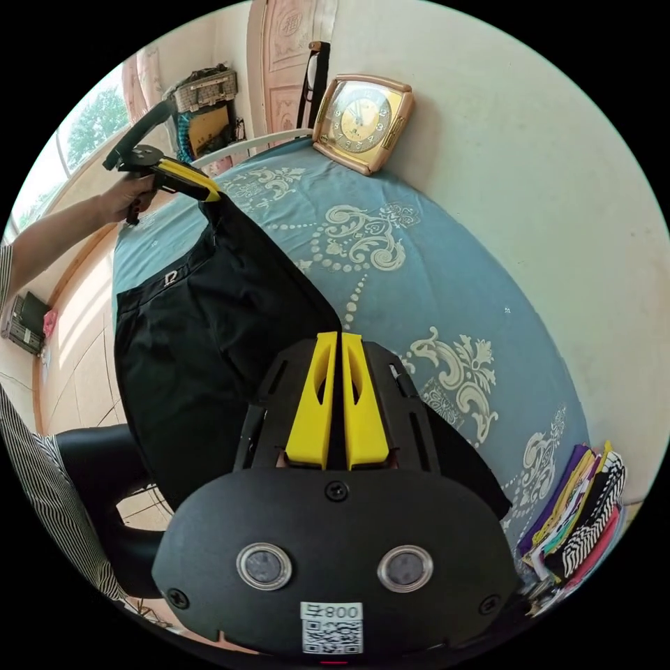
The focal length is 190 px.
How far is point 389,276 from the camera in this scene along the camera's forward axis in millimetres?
291

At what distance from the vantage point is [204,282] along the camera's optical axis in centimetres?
24.8

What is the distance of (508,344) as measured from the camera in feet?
0.880

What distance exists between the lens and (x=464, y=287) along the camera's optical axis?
0.973ft

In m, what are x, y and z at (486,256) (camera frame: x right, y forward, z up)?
(0.326, 0.330, 0.186)

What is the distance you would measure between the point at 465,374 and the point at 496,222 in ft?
1.129

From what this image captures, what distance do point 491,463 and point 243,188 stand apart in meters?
0.729

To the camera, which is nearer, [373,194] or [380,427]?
[380,427]

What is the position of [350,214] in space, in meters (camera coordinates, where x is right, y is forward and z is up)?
(0.024, 0.333, 0.246)

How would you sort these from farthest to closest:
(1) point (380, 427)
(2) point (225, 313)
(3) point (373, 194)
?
(3) point (373, 194) > (2) point (225, 313) > (1) point (380, 427)

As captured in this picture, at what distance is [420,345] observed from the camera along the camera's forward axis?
258 millimetres

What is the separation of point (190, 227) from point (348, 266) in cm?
35.3

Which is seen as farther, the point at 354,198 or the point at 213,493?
the point at 354,198

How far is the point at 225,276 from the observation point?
25.1 centimetres

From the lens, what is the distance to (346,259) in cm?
29.6

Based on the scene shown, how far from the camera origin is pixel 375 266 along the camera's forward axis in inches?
11.63

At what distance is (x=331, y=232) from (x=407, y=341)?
227mm

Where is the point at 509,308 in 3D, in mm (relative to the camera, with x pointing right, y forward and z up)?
(337, 292, 64)

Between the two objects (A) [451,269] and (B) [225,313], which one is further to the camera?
(A) [451,269]

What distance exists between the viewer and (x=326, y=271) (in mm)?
286

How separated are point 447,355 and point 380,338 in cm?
10.4

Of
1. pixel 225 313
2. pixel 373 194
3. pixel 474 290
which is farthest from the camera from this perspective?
pixel 373 194

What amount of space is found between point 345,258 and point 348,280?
0.146ft
